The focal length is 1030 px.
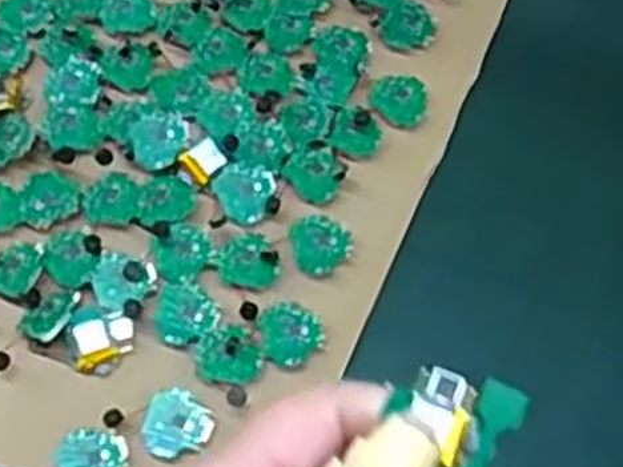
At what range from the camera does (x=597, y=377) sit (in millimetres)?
392

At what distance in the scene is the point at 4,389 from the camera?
0.383m

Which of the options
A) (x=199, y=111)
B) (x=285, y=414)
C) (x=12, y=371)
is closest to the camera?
(x=285, y=414)

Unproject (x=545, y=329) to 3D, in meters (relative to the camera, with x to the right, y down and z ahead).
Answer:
(0.091, 0.037, 0.401)

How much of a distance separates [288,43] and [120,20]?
0.075 meters

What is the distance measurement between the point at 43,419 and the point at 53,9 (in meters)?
0.186

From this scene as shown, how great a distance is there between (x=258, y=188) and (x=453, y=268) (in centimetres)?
8.4

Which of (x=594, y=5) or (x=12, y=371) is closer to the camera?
(x=12, y=371)

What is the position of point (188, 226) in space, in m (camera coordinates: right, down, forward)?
(-0.048, -0.003, 0.407)

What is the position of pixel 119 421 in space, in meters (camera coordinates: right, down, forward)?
(-0.069, 0.067, 0.371)

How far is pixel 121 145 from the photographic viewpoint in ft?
1.385

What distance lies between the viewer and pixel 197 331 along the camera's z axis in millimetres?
388

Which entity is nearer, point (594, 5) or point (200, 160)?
point (200, 160)

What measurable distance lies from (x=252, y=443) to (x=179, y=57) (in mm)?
233

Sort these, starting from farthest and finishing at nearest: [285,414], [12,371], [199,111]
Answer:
1. [199,111]
2. [12,371]
3. [285,414]

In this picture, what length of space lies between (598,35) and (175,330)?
0.759 feet

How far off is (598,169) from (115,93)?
20.6 centimetres

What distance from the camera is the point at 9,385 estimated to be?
1.258 ft

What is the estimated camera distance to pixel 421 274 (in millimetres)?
409

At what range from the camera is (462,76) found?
0.452 m

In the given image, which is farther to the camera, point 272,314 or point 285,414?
point 272,314

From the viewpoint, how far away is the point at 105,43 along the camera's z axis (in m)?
0.449

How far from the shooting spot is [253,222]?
41.1cm
